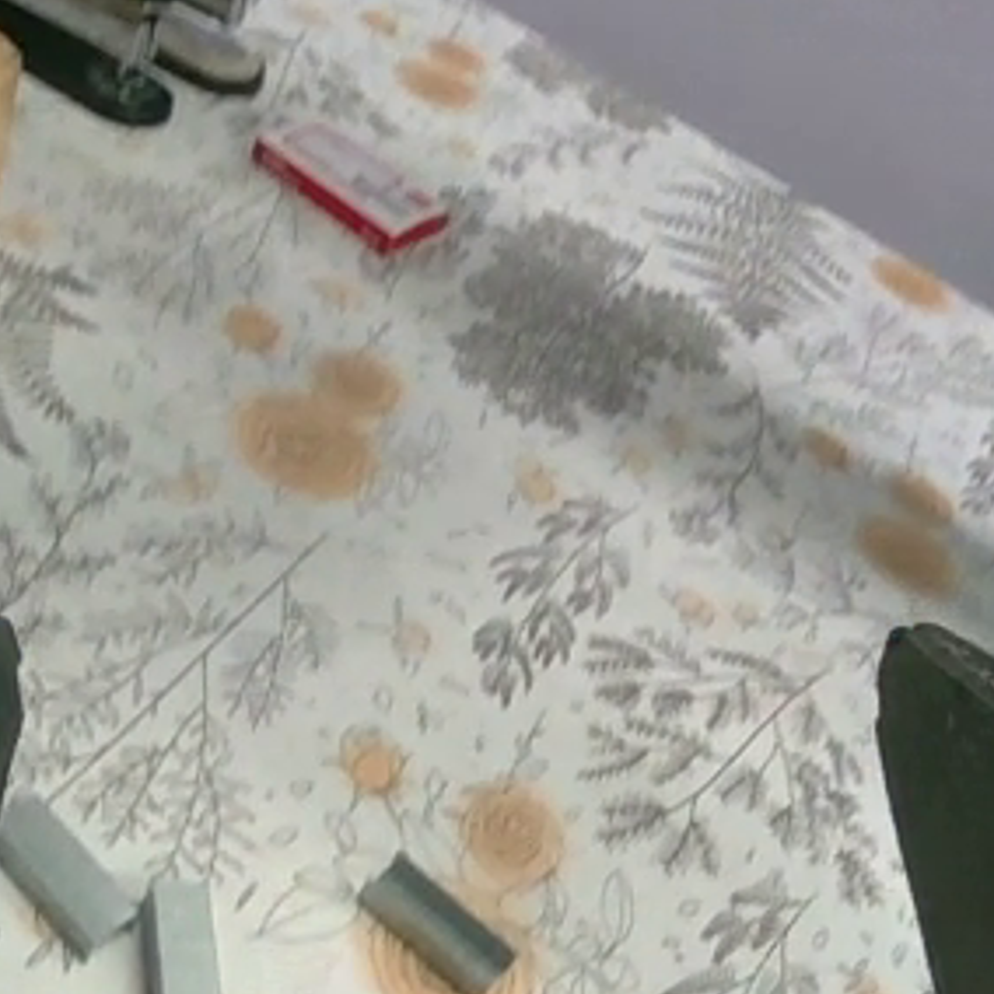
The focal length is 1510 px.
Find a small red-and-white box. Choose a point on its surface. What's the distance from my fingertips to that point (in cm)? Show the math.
Where the fingertips would meet: at (451, 650), depth ≈ 14.9 cm
Small red-and-white box: at (306, 155), depth ≈ 57.1 cm
Forward = object depth - fingertip depth = 57.1 - 14.9 = 42.2 cm
Right of the fingertips ≈ -6.1 cm
Down from the fingertips ≈ -13.4 cm
Straight-line distance = √(forward² + right² + down²) = √(42.2² + (-6.1)² + (-13.4)²) = 44.7 cm
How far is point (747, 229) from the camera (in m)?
0.685
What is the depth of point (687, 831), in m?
0.396
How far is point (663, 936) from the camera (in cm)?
36.7
